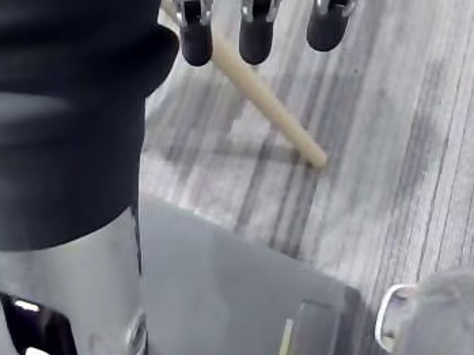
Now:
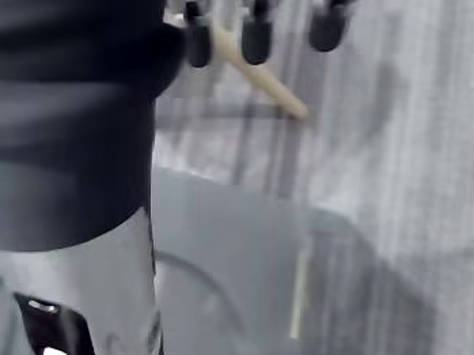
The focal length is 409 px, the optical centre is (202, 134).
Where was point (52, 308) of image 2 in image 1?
on the gripper
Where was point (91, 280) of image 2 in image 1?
on the gripper
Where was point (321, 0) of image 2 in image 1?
on the gripper
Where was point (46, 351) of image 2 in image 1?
on the gripper
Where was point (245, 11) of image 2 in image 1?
on the gripper
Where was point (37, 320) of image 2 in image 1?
on the gripper
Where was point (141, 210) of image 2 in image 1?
on the gripper
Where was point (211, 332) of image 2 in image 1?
out of view
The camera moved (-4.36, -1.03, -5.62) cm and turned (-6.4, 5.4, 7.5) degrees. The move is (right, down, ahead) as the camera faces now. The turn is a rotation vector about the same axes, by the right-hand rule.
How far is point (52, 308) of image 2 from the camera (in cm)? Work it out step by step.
In image 1: it moves with the camera, so can't triangulate
Depth by eye ~ 6.8 cm
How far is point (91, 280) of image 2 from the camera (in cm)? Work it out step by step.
In image 1: it moves with the camera, so can't triangulate
Depth by eye ~ 6.8 cm
